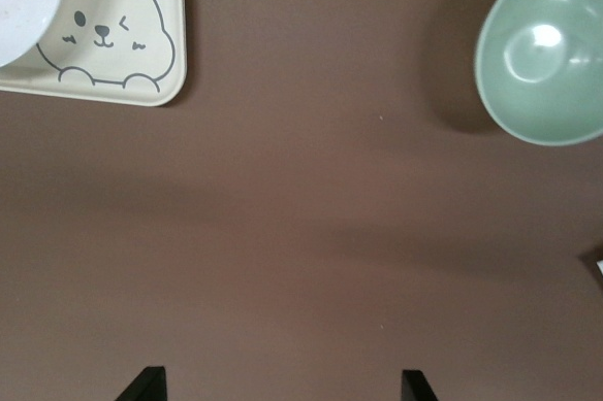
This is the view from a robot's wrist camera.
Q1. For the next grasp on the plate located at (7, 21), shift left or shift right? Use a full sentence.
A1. From the hand's current position, the plate located at (7, 21) is to the left.

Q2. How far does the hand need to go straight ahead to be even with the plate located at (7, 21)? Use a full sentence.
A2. Ignoring sideways offset, the plate located at (7, 21) is ahead of the fingertips along the gripper's pointing direction by 17.4 cm.

